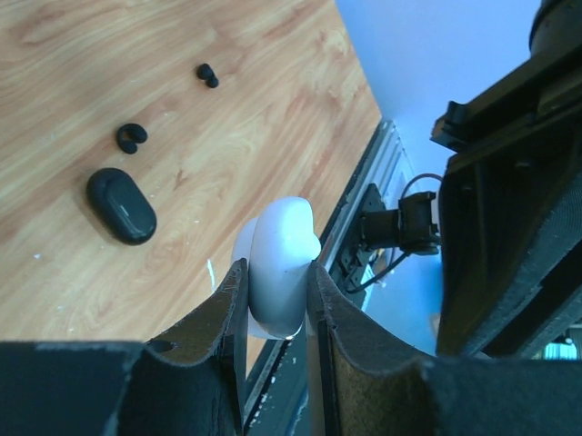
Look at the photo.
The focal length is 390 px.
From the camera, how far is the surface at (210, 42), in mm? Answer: 434 mm
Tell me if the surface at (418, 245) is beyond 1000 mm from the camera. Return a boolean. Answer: False
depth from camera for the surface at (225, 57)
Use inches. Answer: 17.7 in
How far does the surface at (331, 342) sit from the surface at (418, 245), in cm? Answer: 52.2 cm
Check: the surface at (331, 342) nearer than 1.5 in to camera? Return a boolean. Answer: False
